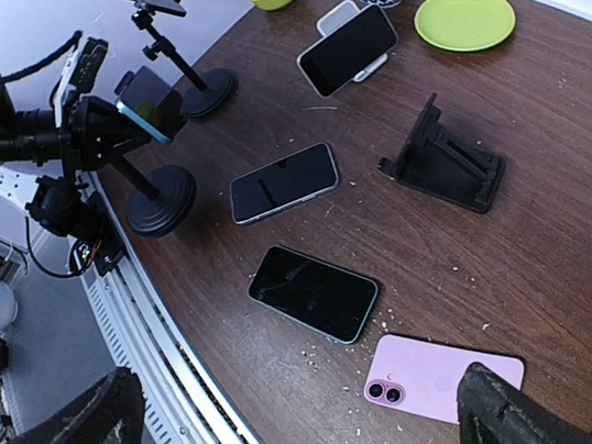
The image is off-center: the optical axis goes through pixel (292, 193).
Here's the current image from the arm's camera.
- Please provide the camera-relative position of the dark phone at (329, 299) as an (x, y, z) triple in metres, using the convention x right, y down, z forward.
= (0.039, 0.112, 0.381)
